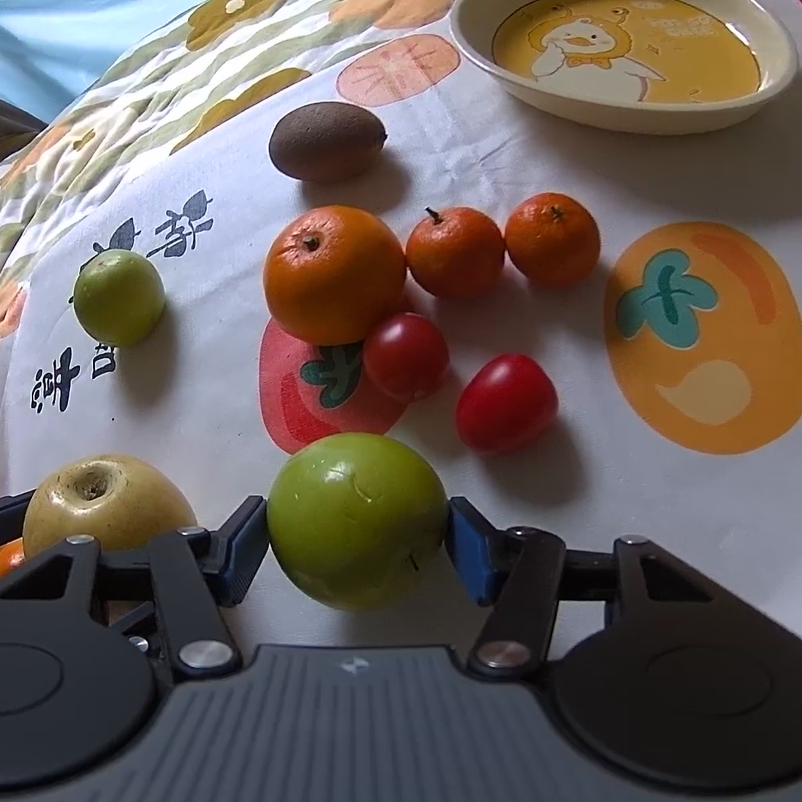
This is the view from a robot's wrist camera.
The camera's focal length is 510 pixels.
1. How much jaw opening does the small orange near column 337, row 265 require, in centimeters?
The small orange near column 337, row 265: about 5.6 centimeters.
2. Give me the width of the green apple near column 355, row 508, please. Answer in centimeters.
Just about 4.5 centimeters.
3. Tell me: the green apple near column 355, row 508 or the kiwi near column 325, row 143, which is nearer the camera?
I'd say the green apple.
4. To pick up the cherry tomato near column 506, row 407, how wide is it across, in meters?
Approximately 0.035 meters.
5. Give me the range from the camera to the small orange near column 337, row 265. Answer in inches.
It's about 7.0 inches away.
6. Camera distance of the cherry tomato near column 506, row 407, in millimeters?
Around 154 millimeters.
